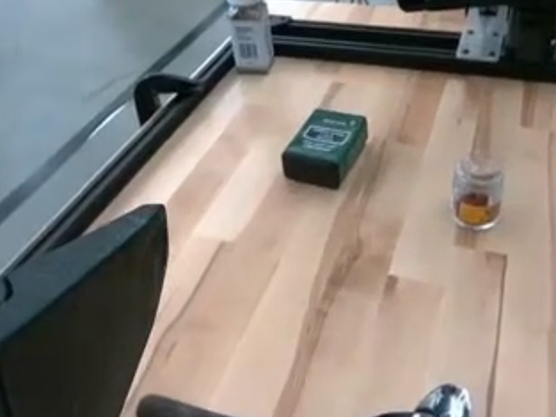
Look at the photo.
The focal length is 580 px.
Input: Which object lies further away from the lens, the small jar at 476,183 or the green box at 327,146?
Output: The green box.
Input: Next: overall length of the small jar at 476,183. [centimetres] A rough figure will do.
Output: 6 cm.
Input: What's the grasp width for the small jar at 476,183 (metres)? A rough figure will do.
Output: 0.04 m.
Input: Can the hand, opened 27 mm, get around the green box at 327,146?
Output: No.
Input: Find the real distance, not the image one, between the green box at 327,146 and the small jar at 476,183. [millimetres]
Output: 148 mm.
